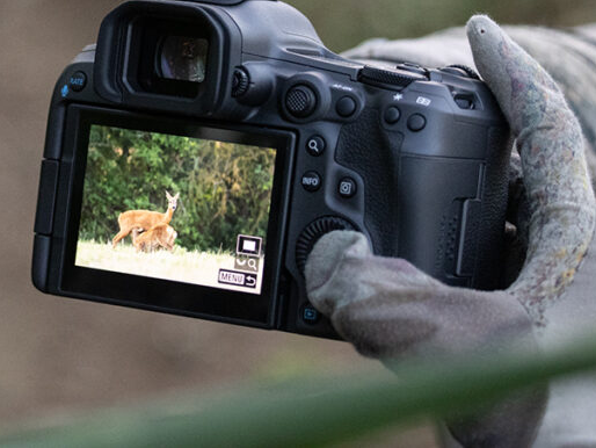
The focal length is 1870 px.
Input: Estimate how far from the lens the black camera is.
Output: 0.545 meters
